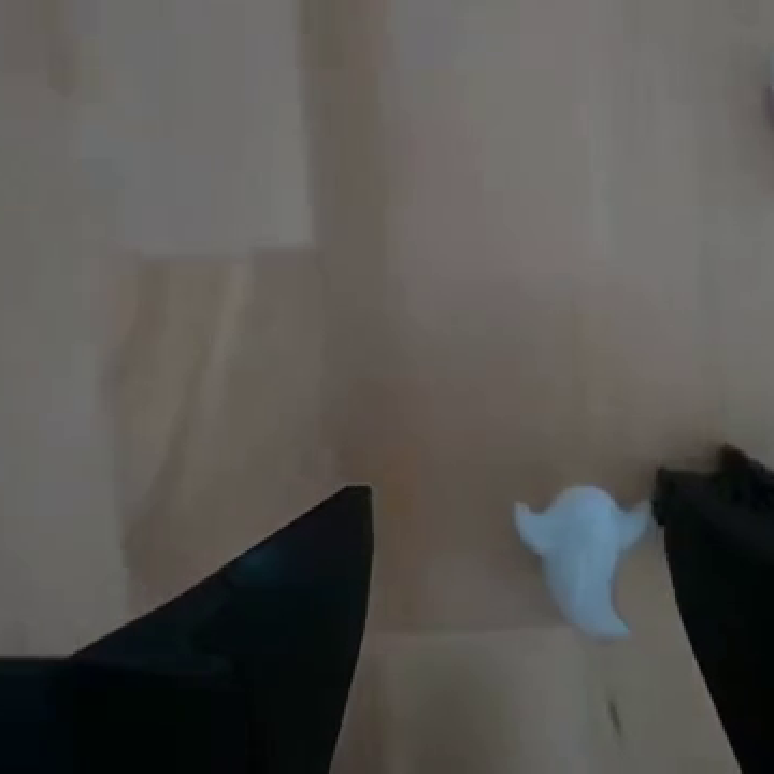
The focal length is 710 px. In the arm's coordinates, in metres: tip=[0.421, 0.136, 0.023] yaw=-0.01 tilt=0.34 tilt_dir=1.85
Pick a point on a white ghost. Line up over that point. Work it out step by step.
White ghost: at (583, 529)
Going straight down, the gripper lands at: (523, 481)
Error right in the picture ≈ 0.012 m
Error up in the picture ≈ -0.010 m
Picture right, in the arm's axes = (cos(yaw), sin(yaw)) = (cos(-0.01), sin(-0.01)) = (1.000, -0.010)
Picture up, in the arm's axes = (-sin(yaw), cos(yaw)) = (0.010, 1.000)
Move = error right × picture right + error up × picture up = 0.012 × (1.000, -0.010) + (-0.010) × (0.010, 1.000) = (0.012, -0.010) m
Target = tip + move = (0.421, 0.136) + (0.012, -0.010) = (0.433, 0.126) m
Distance to move = √(0.012² + (-0.010)²) = 0.016 m
Lined up already (within 0.02 m)? 0.016 < 0.02, so yes
